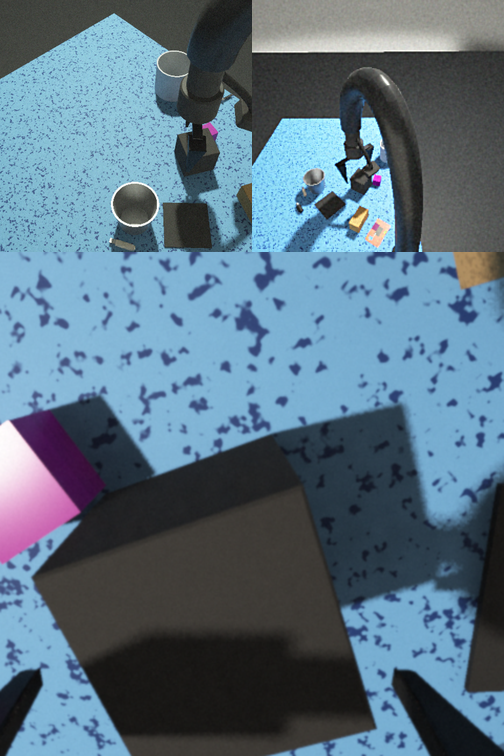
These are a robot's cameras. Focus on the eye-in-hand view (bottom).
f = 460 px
finger-to-cube at (19, 484) gap - 3.1 inches.
